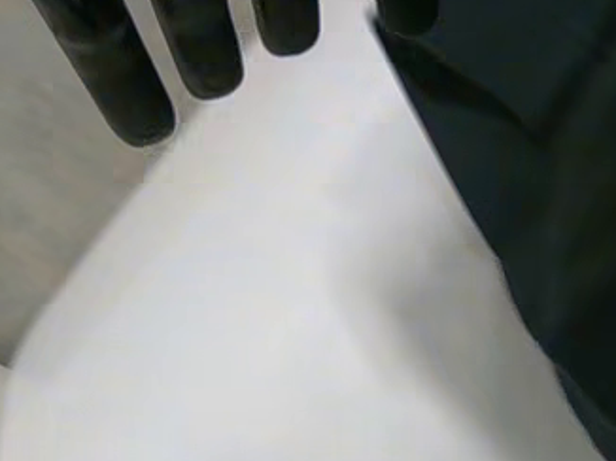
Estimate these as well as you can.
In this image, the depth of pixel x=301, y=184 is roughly 14.6 inches.
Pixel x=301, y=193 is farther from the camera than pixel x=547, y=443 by 7.7 inches.
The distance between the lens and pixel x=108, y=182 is 25.1 inches.
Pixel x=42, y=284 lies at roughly 25.8 inches from the camera.
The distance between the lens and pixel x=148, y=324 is 17.1 inches.
